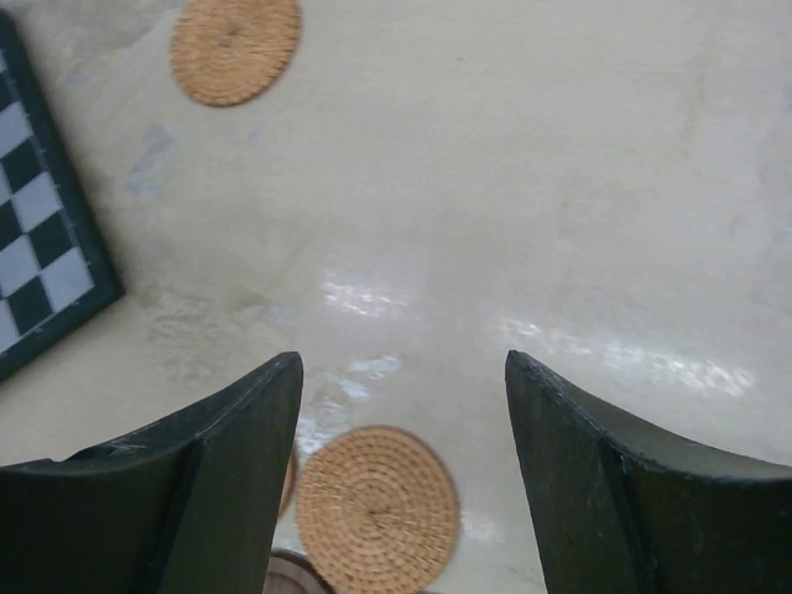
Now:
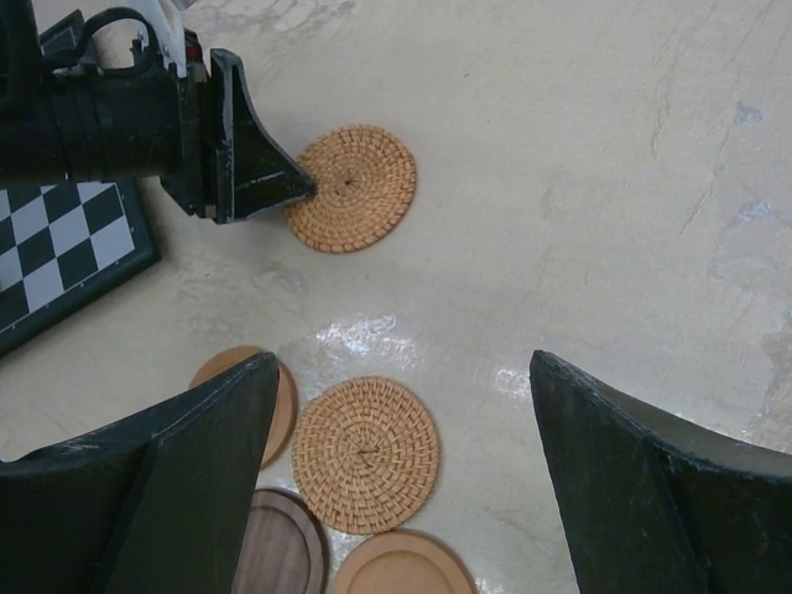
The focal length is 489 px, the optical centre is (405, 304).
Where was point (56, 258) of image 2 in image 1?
[4, 299]
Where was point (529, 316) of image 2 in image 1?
[548, 353]
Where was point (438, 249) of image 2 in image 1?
[441, 276]
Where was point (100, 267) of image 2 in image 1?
[57, 310]
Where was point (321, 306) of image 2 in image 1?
[312, 345]
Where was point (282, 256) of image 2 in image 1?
[263, 288]
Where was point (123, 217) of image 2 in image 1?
[76, 248]
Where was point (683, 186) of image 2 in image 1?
[722, 194]
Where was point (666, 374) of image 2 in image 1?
[706, 417]
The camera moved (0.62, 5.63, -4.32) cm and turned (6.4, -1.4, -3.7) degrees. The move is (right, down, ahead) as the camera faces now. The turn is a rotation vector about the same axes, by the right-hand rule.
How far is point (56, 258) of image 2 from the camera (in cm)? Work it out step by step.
In image 1: (4, 299)
Lens distortion: small
Without the rotation = (4, 299) rotated by (-6.4, 1.4, 3.7) degrees = (22, 328)
Shift in y = 328 − 258 = 70 px
Pixels from centre = 328 − 304 = 24 px
Depth = (focal length × move down − pixels from centre × move ahead) / shift = (489 × 5.63 − 24 × (-4.32)) / 70 = (2753.07 − (-103.68)) / 70 = 2856.75 / 70 = 40.8 cm
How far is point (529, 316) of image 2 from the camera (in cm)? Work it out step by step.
In image 1: (548, 353)
Lens distortion: small
Without the rotation = (548, 353) rotated by (-6.4, 1.4, 3.7) degrees = (559, 419)
Shift in y = 419 − 316 = 103 px
Pixels from centre = 419 − 304 = 115 px
Depth = (focal length × move down − pixels from centre × move ahead) / shift = (489 × 5.63 − 115 × (-4.32)) / 103 = (2753.07 − (-496.8)) / 103 = 3249.87 / 103 = 31.6 cm
